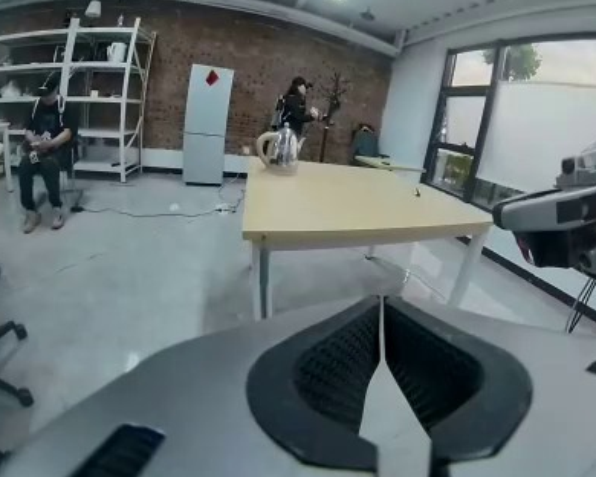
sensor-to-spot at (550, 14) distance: 57 centimeters
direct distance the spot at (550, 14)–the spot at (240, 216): 348 centimeters
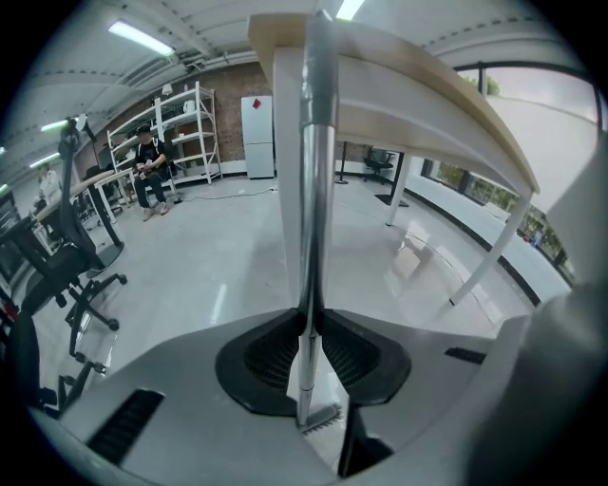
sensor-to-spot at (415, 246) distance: 96 centimeters
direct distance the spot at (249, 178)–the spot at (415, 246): 265 centimeters
